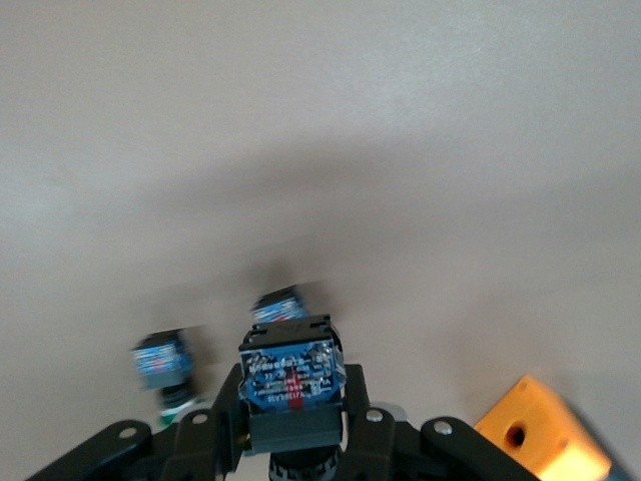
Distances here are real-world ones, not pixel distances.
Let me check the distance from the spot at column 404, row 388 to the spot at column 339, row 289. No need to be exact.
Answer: 4 inches
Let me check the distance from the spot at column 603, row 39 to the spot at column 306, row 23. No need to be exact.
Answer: 8 inches
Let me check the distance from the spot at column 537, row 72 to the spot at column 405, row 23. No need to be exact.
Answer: 4 inches
